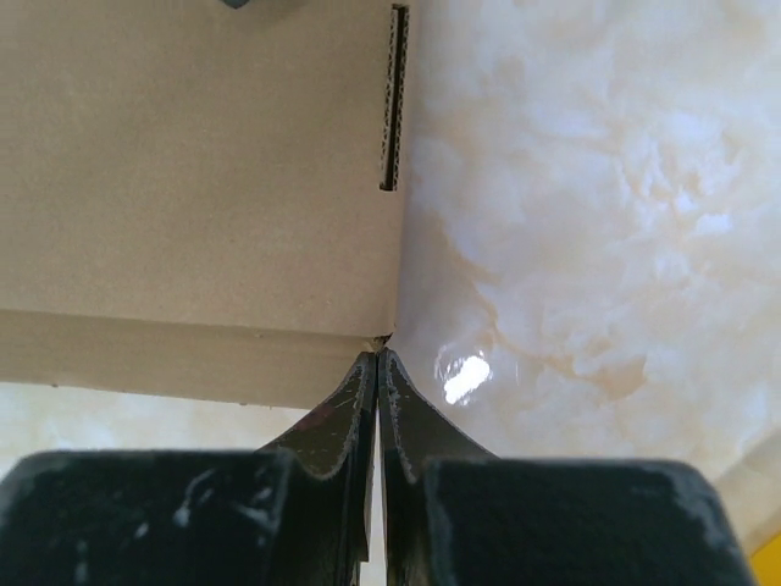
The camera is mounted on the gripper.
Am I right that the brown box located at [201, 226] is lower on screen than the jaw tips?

no

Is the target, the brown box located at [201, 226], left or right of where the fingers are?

left

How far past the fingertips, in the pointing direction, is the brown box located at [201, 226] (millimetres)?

about 24 mm

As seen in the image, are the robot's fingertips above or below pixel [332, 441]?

above

